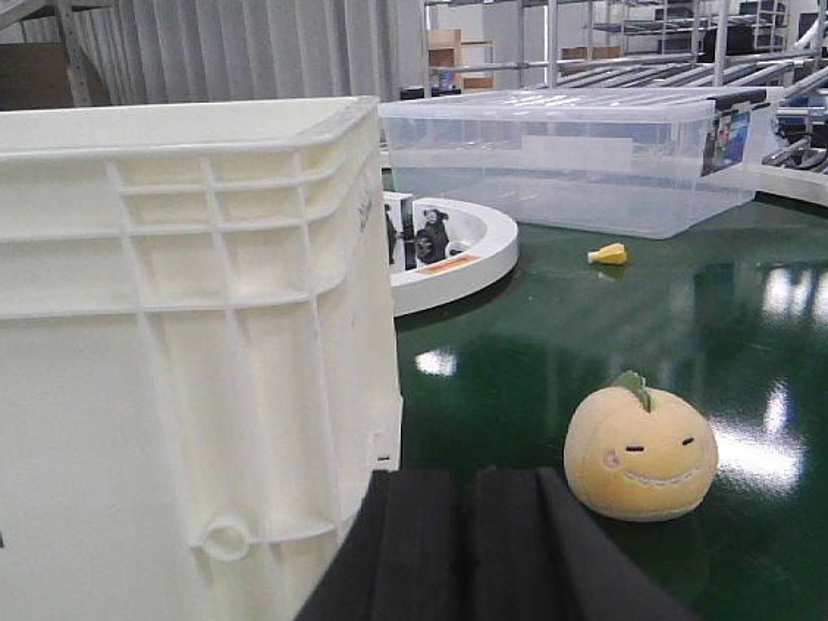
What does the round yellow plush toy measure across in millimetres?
79mm.
